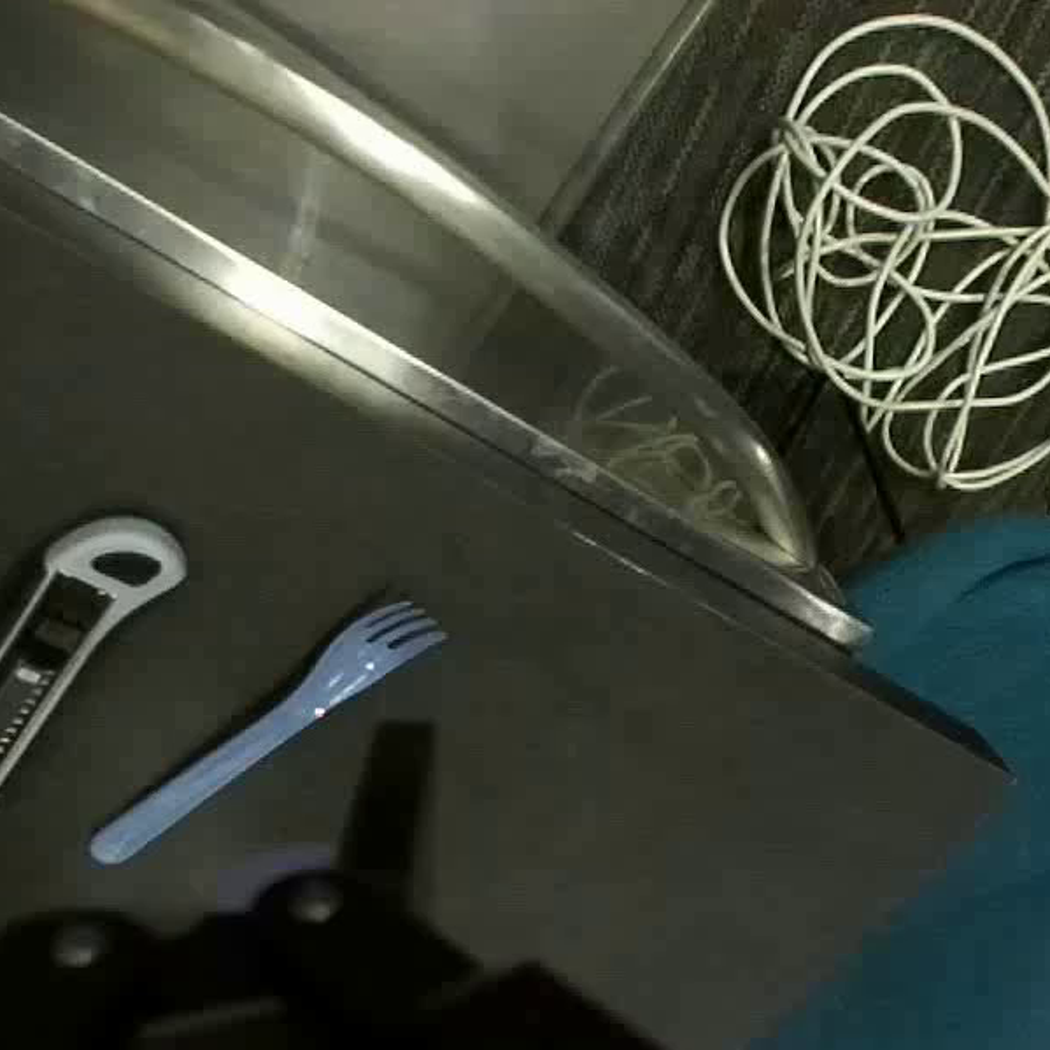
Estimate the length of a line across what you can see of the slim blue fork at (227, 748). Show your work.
True size ≈ 15.9 cm
Opposite edges: (90, 843), (425, 613)
Size in the image = √((425 - 90)² + (843 - 613)²) = 406 px
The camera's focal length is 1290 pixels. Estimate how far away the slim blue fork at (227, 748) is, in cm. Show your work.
Distance = focal length × true size / size in the image = 1290 × 15.9 / 406 = 50.5 cm
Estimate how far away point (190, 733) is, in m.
0.49
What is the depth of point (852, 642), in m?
0.60
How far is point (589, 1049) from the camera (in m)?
0.09
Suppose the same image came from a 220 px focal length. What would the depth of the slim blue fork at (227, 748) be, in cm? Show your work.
Distance = focal length × true size / size in the image = 220 × 15.9 / 406 = 8.6 cm
